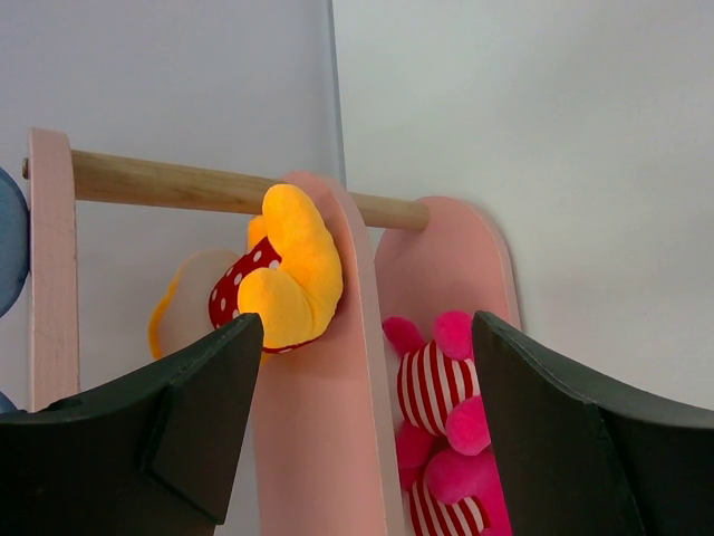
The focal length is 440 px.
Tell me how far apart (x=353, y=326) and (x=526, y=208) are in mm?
212

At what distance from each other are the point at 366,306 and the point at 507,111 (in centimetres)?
25.6

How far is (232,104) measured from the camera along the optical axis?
21.51 inches

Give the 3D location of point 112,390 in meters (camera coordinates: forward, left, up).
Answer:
(0.084, 0.049, -0.024)

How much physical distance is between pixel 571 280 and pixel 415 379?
0.155 m

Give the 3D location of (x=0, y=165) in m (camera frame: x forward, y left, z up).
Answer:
(0.391, 0.328, 0.093)

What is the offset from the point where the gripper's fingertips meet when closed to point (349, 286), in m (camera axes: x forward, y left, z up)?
(0.134, 0.009, 0.008)

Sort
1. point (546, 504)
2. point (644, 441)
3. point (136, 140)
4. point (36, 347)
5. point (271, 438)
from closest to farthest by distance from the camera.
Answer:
point (644, 441), point (546, 504), point (36, 347), point (271, 438), point (136, 140)

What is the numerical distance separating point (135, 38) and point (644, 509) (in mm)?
588

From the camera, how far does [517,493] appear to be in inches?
4.14

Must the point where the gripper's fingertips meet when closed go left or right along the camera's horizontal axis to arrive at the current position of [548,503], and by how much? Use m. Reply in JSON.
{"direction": "right", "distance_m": 0.037}

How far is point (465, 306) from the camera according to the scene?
1.359 ft

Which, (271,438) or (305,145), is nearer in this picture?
(271,438)

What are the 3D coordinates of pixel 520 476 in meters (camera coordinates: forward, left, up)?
(0.103, -0.038, -0.049)

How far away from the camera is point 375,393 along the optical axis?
26.9 centimetres

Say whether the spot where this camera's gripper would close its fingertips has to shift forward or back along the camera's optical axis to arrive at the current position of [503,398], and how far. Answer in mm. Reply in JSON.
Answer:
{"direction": "back", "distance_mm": 34}

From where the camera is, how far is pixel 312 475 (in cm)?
31.6

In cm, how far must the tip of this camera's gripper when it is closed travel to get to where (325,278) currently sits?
11.6

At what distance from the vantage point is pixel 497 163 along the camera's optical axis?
1.374 ft

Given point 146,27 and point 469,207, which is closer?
point 469,207

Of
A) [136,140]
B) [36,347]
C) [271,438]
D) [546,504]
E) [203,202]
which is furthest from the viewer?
[136,140]

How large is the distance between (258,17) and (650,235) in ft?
1.784

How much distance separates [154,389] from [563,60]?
40.5 centimetres

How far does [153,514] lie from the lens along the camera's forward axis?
0.255ft

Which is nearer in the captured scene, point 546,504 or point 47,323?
point 546,504

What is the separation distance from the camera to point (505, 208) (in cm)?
41.1

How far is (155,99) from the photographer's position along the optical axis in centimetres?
48.6
